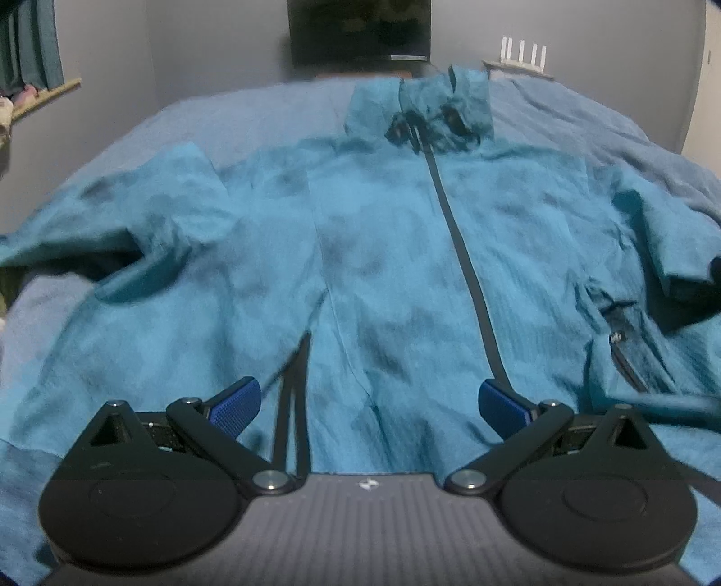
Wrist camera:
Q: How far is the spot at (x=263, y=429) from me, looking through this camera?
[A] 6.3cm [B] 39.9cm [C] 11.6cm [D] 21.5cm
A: D
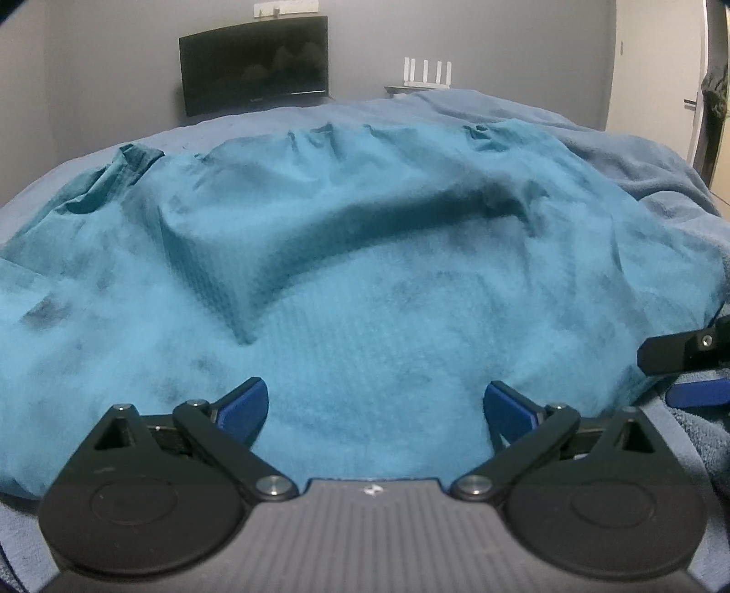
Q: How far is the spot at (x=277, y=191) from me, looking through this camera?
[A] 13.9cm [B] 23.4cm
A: B
